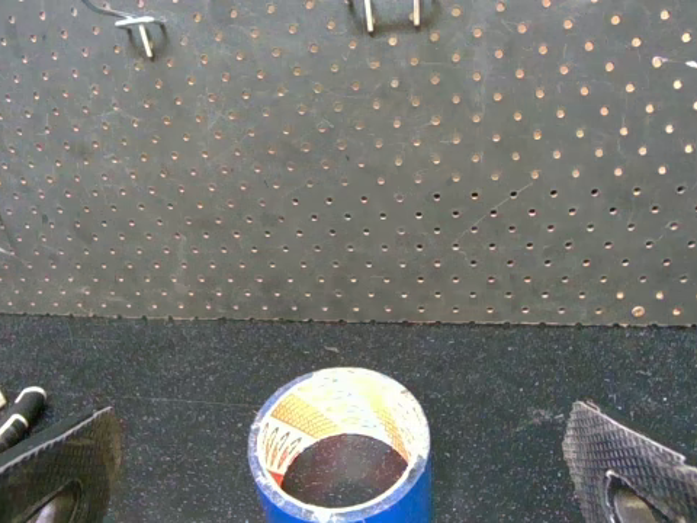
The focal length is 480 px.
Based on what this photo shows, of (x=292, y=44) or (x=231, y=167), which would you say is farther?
(x=231, y=167)

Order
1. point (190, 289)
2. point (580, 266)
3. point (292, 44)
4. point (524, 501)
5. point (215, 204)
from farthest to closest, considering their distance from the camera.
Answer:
point (190, 289) > point (215, 204) > point (580, 266) > point (292, 44) > point (524, 501)

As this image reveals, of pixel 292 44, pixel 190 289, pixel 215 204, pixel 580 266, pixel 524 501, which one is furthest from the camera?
pixel 190 289

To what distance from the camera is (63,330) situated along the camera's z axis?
1.385ft

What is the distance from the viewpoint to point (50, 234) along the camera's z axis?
16.01 inches

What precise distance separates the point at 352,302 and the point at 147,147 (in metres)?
0.196

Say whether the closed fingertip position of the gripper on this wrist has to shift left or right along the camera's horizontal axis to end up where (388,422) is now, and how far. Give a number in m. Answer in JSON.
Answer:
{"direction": "right", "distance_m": 0.023}

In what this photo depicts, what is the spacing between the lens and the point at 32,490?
70 millimetres

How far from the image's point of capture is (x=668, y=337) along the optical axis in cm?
33.0

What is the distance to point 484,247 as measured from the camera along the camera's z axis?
13.31 inches

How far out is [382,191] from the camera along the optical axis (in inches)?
13.18

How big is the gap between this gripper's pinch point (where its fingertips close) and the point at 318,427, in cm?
19.3

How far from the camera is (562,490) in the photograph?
0.243 meters

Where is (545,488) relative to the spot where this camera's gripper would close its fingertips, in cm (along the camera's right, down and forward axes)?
(10.3, 8.6, 14.6)

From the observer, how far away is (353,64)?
0.991 feet

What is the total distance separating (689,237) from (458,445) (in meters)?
0.203

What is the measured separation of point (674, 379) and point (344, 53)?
29.2cm

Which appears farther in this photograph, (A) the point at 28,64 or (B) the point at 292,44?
(A) the point at 28,64

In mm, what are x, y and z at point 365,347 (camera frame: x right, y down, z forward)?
(12, 65, 358)

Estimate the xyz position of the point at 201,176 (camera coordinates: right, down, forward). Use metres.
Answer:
(-0.111, -0.064, 0.357)

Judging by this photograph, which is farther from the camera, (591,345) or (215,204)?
(215,204)

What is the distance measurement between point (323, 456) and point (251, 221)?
7.09 inches

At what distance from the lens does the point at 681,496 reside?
0.219 feet

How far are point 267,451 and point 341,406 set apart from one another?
0.052 m

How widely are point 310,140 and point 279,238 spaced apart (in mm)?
81

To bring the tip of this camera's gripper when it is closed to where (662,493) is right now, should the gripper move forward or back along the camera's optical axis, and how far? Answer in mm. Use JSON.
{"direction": "back", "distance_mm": 29}

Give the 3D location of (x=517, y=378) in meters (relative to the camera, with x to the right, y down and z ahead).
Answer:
(0.112, 0.077, 0.314)
